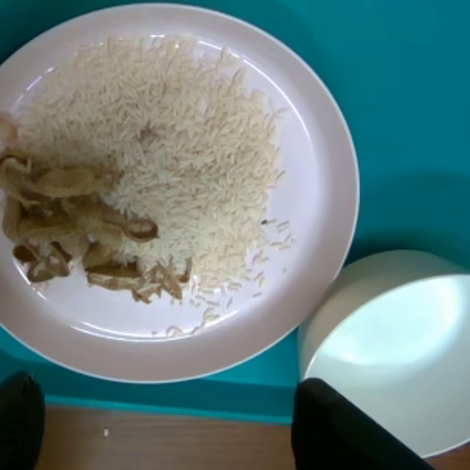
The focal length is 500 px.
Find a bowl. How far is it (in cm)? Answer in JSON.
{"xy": [421, 336], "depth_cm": 28.6}
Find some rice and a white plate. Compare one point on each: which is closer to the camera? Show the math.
Rice: at (143, 106), depth ≈ 21.2 cm
White plate: at (98, 332), depth ≈ 26.5 cm
Comparison: 21.2 < 26.5
Answer: rice
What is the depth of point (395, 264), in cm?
24.0
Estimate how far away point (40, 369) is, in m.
0.278
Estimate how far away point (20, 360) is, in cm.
27.6
